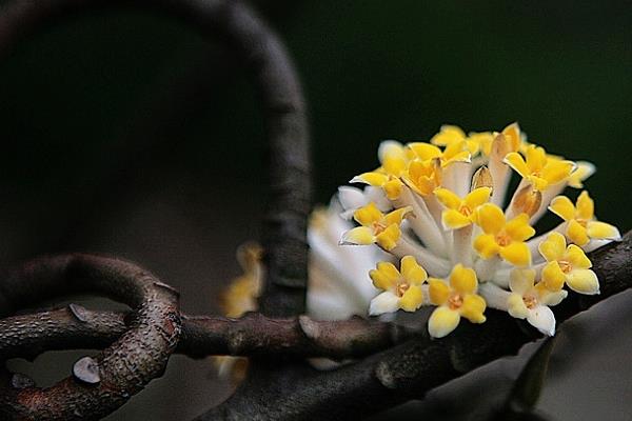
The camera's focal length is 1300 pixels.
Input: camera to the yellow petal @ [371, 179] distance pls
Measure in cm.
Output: about 20.4 cm
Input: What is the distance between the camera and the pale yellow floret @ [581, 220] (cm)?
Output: about 20.3 cm
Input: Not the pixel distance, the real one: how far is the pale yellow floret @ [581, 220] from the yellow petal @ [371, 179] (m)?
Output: about 0.033 m
